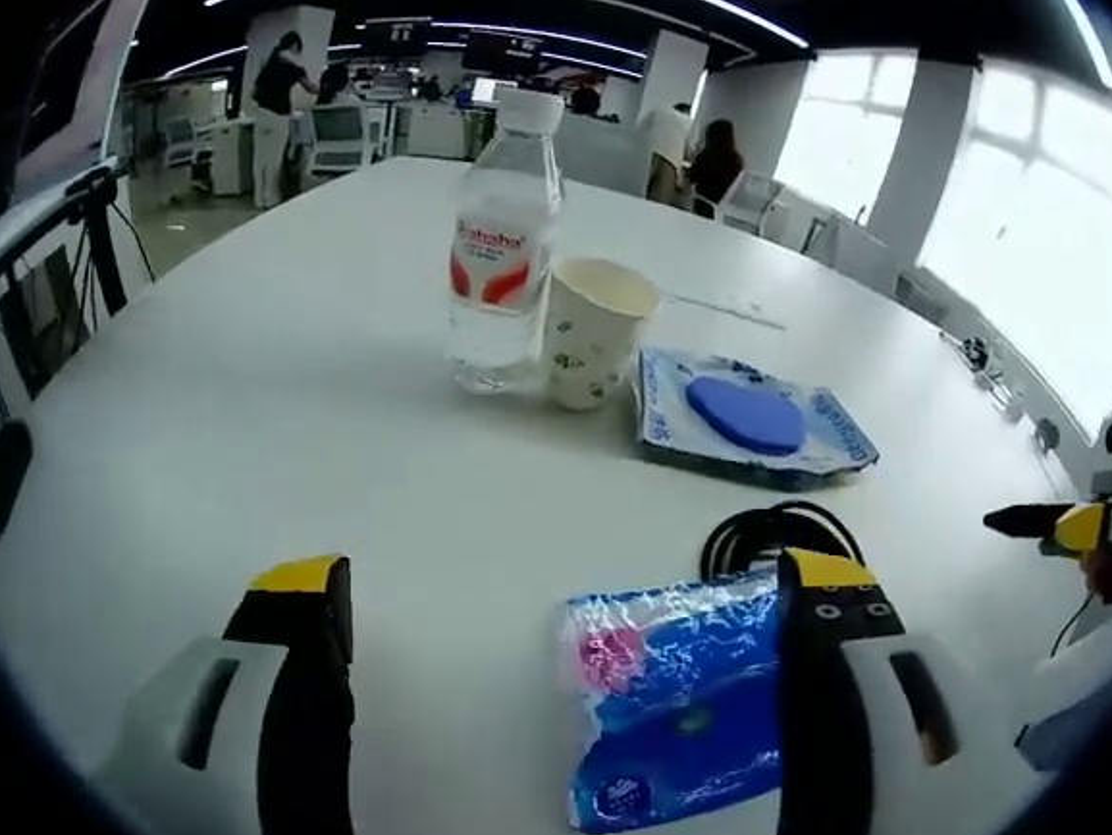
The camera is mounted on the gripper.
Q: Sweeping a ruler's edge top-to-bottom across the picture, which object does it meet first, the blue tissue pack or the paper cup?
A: The paper cup.
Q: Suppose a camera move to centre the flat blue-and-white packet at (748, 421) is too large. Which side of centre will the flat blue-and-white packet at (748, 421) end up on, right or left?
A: Left.
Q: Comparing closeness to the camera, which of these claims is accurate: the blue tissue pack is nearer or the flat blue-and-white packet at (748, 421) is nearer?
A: The blue tissue pack is nearer.
